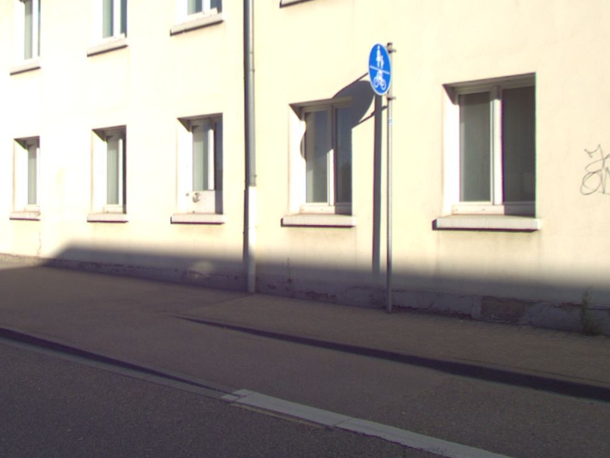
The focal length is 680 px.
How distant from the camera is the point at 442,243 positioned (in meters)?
8.46

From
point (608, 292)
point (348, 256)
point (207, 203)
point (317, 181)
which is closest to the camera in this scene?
point (608, 292)

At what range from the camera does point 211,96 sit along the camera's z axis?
33.9 ft

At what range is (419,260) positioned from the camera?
861 centimetres

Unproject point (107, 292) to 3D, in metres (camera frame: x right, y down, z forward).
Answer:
(-2.98, 0.95, 9.98)

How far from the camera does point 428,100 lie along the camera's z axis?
850 cm

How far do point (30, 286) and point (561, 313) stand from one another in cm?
767

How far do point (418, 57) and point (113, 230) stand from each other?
6.02 m

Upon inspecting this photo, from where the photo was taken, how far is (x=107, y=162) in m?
12.3

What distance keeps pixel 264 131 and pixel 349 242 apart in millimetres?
2001

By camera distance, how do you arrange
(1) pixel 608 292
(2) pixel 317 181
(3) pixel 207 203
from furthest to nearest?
(3) pixel 207 203 → (2) pixel 317 181 → (1) pixel 608 292

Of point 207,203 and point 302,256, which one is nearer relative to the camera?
point 302,256

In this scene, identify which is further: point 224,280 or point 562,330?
point 224,280

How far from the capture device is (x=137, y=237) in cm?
1131

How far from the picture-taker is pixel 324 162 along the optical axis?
989 cm

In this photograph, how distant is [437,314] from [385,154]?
1981 mm

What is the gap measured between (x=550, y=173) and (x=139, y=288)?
6067 mm

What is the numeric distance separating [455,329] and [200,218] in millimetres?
4226

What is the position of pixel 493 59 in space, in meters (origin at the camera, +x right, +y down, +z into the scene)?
(2.06, -1.85, 8.06)

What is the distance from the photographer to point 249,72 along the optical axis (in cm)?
986

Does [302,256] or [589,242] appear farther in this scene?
[302,256]

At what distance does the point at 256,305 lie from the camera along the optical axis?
360 inches

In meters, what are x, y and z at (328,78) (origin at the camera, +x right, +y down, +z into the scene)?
(0.30, -1.94, 9.19)
